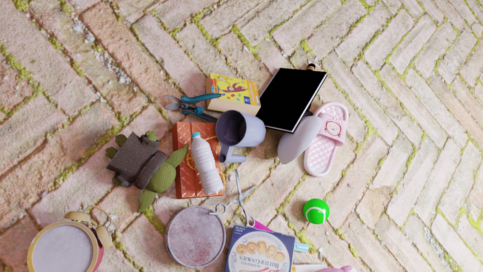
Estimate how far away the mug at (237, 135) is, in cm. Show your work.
Edge pixels: (235, 110), (235, 162)
True span across the line of sight ≈ 12.6 cm
Apparent span = 162 − 110 = 52 px
Focal length ≈ 350 px
Depth = focal length × true span ÷ apparent span = 350 × 12.6 ÷ 52 = 84.8 cm
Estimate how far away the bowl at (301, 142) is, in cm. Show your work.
Edge pixels: (278, 159), (320, 117)
True span across the line of sight ≈ 14.7 cm
Apparent span = √((320 − 278)² + (159 − 117)²) = 59 px
Depth = focal length × true span ÷ apparent span = 350 × 14.7 ÷ 59 = 87.2 cm
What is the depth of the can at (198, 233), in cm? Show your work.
Edge pixels: (195, 205), (195, 268)
True span across the line of sight ≈ 13.8 cm
Apparent span = 268 − 205 = 63 px
Depth = focal length × true span ÷ apparent span = 350 × 13.8 ÷ 63 = 76.7 cm
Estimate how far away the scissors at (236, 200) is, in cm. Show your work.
Edge pixels: (237, 169), (210, 214)
True span across the line of sight ≈ 12.3 cm
Apparent span = √((237 − 210)² + (214 − 169)²) = 52 px
Depth = focal length × true span ÷ apparent span = 350 × 12.3 ÷ 52 = 82.8 cm
